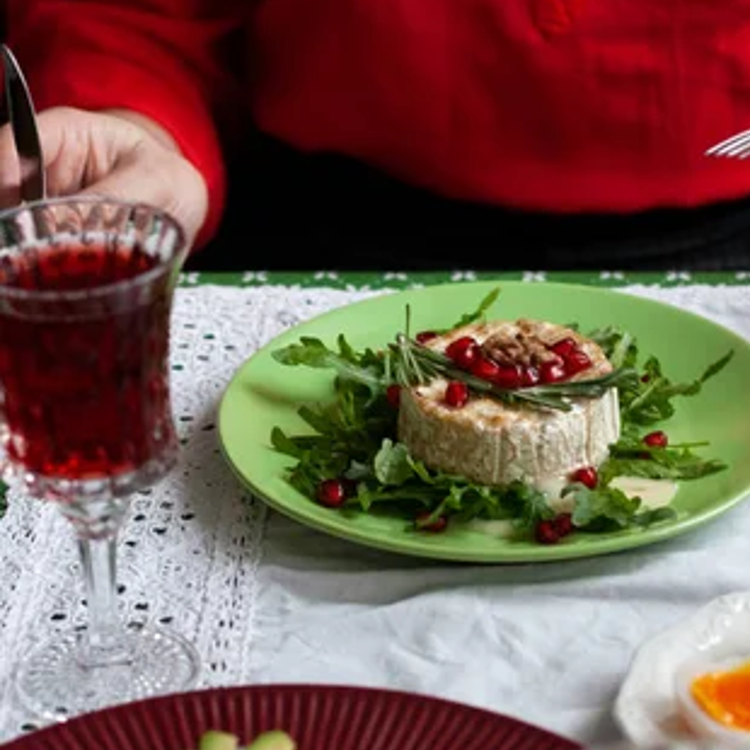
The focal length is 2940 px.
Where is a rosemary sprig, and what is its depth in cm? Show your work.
Location: (533, 397)
Opposite edges: (395, 364), (637, 381)
Span in the image = √((637 - 395)² + (381 - 364)²) = 243 px
True span ≈ 10.2 cm
Distance from the camera = focal length × true span / span in the image = 2940 × 10.2 / 243 = 123.4 cm
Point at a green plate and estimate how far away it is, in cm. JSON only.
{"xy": [659, 327], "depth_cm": 133.3}
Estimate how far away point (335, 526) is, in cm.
115.2
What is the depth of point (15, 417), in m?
1.037
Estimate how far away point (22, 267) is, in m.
1.047
